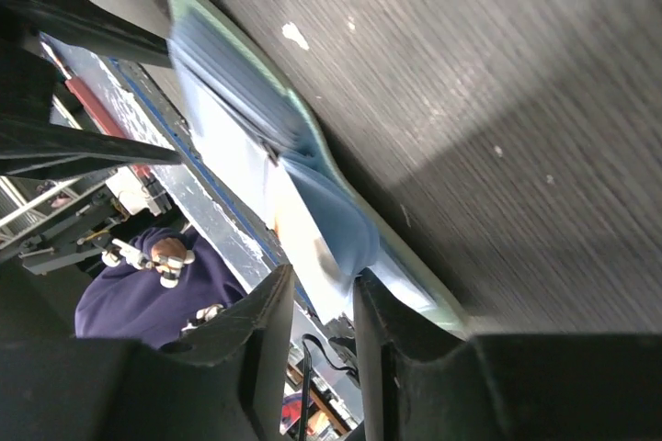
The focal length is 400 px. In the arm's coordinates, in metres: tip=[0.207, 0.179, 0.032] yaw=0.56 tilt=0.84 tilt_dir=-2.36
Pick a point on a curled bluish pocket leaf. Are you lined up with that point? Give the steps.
Curled bluish pocket leaf: at (339, 221)
Spot straight below the gripper: (320, 273)
Offset right in the picture: about 0.000 m
Offset up in the picture: about 0.027 m
Picture right, in the arm's axes = (cos(yaw), sin(yaw)) = (cos(0.56), sin(0.56)) = (0.847, 0.531)
Picture up, in the arm's axes = (-sin(yaw), cos(yaw)) = (-0.531, 0.847)
Move = offset right * picture right + offset up * picture up = 0.000 * (0.847, 0.531) + 0.027 * (-0.531, 0.847) = (-0.014, 0.023) m
Target = tip + move = (0.207, 0.179) + (-0.014, 0.023) = (0.193, 0.202) m
Distance to move = sqrt((-0.014)^2 + 0.023^2) = 0.027 m
Lined up (within 0.02 m)? 0.027 >= 0.02, so no
